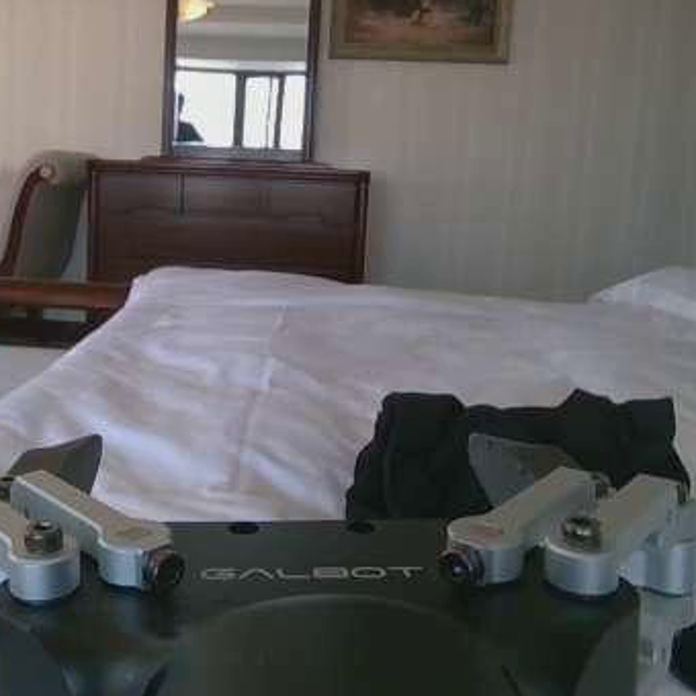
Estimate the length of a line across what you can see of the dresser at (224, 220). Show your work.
Real size: about 111.8 cm
Opposite edges: (89, 220), (365, 220)
Size in pixels = 365 - 89 = 276 px
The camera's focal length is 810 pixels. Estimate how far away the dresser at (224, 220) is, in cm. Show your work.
Depth = focal length * real size / size in pixels = 810 * 111.8 / 276 = 328.1 cm
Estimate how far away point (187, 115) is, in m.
3.651
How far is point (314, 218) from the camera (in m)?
3.220
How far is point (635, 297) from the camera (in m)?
1.788
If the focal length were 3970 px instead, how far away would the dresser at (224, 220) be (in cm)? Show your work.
Depth = focal length * real size / size in pixels = 3970 * 111.8 / 276 = 1608.1 cm
